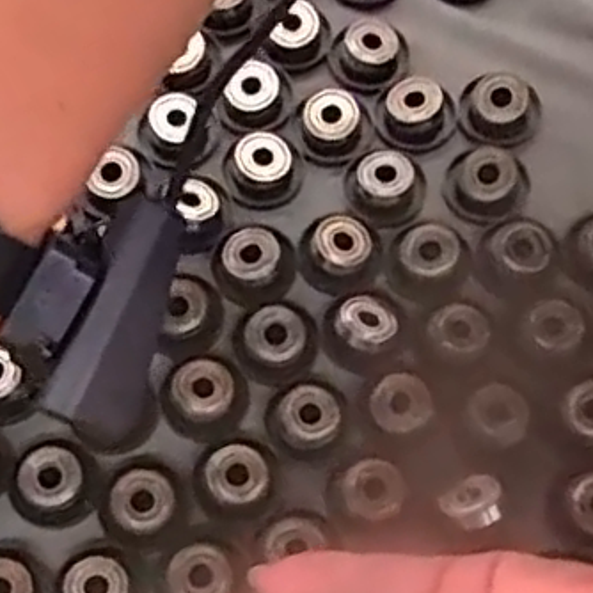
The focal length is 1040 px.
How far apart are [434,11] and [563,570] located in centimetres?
27.3

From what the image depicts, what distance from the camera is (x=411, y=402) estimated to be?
36.5 centimetres

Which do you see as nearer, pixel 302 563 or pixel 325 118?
pixel 302 563

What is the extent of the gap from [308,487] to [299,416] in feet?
0.084

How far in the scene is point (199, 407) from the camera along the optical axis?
14.53 inches

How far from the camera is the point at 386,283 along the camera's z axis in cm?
39.9

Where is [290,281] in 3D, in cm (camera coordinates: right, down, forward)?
(-0.2, -0.5, 40.0)

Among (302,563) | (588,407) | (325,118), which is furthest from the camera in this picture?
(325,118)

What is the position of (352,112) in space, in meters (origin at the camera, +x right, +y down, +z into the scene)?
(0.022, -0.072, 0.424)

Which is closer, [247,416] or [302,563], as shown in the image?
[302,563]

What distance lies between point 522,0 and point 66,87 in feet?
0.808

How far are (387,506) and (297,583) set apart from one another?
0.278ft

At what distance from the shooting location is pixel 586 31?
0.452 metres

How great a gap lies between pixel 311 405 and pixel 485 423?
0.062 meters

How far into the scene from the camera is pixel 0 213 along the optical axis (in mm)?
286

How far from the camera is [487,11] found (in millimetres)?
458

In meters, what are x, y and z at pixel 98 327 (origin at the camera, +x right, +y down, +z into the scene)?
(-0.056, 0.009, 0.293)

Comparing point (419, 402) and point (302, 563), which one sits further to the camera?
point (419, 402)

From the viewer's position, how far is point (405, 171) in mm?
403

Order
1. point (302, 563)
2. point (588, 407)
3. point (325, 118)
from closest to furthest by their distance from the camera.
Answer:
point (302, 563) < point (588, 407) < point (325, 118)

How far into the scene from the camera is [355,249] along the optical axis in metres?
0.393

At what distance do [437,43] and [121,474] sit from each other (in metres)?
0.226

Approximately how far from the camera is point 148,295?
0.989 feet
